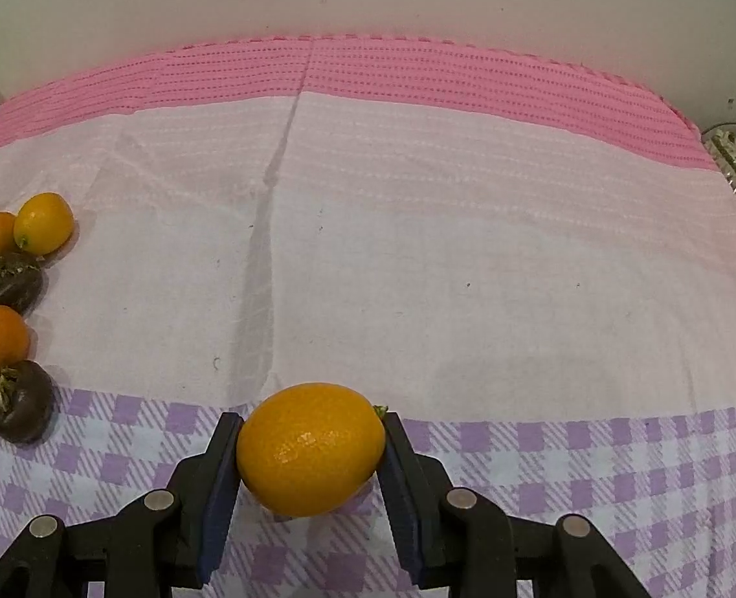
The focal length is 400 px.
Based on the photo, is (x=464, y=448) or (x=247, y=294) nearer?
(x=464, y=448)

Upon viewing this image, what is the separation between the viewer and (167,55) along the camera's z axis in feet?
1.102

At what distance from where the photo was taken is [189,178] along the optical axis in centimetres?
22.0

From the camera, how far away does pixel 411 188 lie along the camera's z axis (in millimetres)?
225

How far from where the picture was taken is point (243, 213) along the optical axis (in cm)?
20.4

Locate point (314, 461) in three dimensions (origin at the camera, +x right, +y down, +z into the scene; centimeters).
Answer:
(-1.2, 3.9, 9.1)

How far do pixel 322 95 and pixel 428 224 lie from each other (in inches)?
5.98

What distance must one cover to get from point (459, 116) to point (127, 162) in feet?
0.813

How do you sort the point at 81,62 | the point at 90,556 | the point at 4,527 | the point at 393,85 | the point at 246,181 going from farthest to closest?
the point at 81,62 → the point at 393,85 → the point at 246,181 → the point at 4,527 → the point at 90,556

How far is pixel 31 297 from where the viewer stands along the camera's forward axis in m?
0.157

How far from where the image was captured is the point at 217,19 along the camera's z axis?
33.2 cm

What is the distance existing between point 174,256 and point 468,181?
0.176 metres

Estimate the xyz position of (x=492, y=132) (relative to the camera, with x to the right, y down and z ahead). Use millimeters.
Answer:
(97, -124, 273)

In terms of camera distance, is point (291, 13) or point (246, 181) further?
point (291, 13)

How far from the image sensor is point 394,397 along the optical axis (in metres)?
0.155

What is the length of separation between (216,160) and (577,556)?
10.27 inches

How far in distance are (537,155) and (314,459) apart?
267 millimetres

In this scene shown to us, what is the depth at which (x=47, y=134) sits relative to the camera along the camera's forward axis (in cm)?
26.2

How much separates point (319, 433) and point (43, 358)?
0.510 feet

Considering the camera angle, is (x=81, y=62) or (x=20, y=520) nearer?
(x=20, y=520)

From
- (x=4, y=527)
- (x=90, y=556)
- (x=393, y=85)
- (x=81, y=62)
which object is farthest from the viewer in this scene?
(x=81, y=62)

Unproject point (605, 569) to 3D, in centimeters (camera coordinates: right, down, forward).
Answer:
(4.9, 5.0, 5.4)

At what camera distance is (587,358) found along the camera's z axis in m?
0.172
